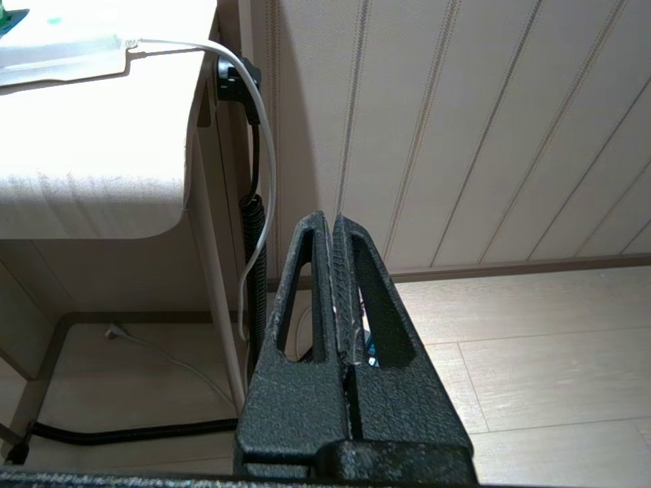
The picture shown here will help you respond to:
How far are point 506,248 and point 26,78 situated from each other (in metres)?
0.934

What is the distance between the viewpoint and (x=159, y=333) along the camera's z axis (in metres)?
0.994

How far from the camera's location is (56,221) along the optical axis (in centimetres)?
24.1

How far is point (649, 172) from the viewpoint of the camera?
32.09 inches

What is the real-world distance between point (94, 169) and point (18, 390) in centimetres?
87.8

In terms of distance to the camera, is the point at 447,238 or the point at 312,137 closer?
the point at 312,137

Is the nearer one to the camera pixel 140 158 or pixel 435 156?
pixel 140 158

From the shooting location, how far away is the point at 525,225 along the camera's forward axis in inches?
35.97

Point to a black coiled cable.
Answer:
(250,239)

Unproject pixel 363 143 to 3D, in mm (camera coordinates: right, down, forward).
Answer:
(61, -168, 738)

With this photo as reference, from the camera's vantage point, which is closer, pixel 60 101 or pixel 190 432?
pixel 60 101

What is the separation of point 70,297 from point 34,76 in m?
0.818

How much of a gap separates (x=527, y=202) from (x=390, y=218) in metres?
0.258

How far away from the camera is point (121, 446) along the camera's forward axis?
2.732ft

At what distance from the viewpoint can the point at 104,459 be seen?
818 millimetres

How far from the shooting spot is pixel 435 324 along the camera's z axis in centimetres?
100.0

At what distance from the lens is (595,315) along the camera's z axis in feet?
3.357

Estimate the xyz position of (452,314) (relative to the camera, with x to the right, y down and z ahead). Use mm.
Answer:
(286, 161, 1016)
